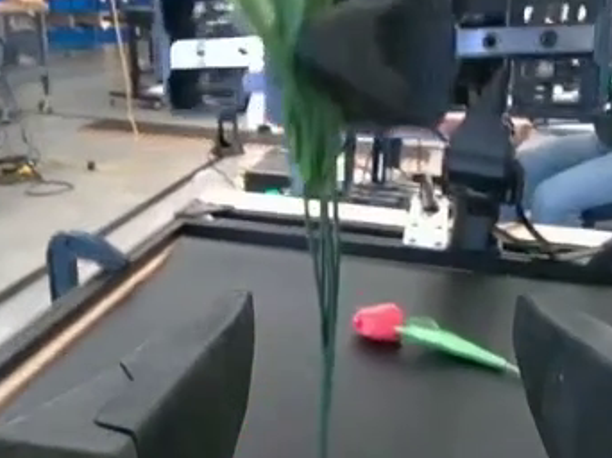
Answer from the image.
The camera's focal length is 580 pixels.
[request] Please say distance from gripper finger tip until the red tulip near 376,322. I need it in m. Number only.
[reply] 0.414
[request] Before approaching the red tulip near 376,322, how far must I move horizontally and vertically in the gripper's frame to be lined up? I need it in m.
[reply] right: 0.023, then down: 0.206
